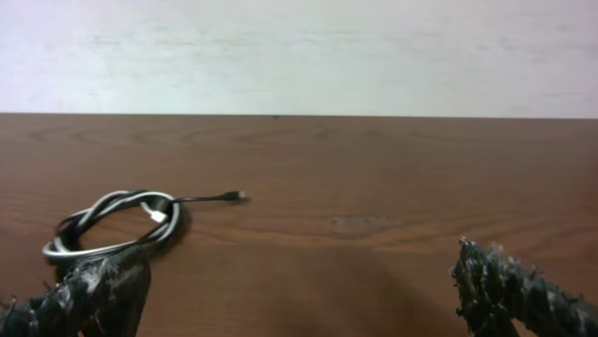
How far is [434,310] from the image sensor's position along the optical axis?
0.26 m

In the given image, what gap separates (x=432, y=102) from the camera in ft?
1.91

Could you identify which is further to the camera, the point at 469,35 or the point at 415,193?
the point at 469,35

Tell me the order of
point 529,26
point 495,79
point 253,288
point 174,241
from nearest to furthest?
point 253,288 → point 174,241 → point 529,26 → point 495,79

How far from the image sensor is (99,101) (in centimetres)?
62.5

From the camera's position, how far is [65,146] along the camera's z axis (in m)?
0.52

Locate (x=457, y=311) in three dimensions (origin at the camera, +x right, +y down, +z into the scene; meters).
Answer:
(0.132, 0.120, 0.256)

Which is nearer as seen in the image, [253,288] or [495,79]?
[253,288]

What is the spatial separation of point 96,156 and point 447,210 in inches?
20.58

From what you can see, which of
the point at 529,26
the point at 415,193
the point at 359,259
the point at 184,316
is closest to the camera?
the point at 184,316

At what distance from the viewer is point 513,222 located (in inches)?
13.57

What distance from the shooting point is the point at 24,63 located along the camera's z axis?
594 millimetres

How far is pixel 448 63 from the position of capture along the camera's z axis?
1.783 ft

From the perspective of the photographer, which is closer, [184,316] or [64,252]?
[184,316]

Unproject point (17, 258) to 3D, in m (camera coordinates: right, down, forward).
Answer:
(-0.292, 0.094, 0.313)

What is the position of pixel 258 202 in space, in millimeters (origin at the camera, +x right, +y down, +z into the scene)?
(-51, 42, 385)

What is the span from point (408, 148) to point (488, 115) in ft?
0.73

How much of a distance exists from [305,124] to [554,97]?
0.46 m

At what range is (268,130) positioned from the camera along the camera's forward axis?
0.56m

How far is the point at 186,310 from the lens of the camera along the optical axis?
0.860ft

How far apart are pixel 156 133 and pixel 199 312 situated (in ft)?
1.28

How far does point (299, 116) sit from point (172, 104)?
0.26 metres

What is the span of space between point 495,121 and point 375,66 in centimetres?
24.8
